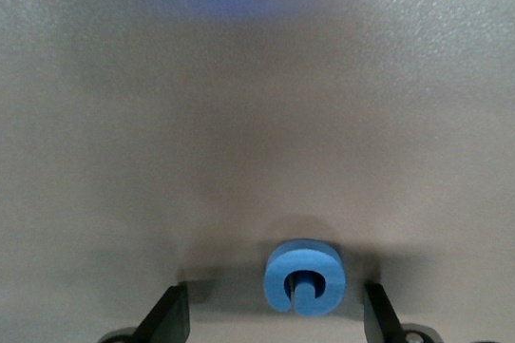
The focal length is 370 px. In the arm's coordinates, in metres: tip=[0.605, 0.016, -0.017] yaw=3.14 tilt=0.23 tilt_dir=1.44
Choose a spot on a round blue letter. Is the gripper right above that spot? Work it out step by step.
Round blue letter: at (305, 277)
Going straight down, the gripper lands at: (276, 295)
Gap right in the picture: about 0.014 m
Gap up in the picture: about 0.024 m
Picture right, in the arm's axes = (cos(yaw), sin(yaw)) = (cos(3.14), sin(3.14)) = (-1.000, 0.002)
Picture up, in the arm's axes = (-sin(yaw), cos(yaw)) = (-0.002, -1.000)
Move = gap right * picture right + gap up * picture up = 0.014 * (-1.000, 0.002) + 0.024 * (-0.002, -1.000) = (-0.014, -0.024) m
Target = tip + move = (0.605, 0.016) + (-0.014, -0.024) = (0.591, -0.008) m
Distance to move = sqrt((-0.014)^2 + (-0.024)^2) = 0.028 m
Lined up (within 0.02 m)? 0.028 >= 0.02, so no
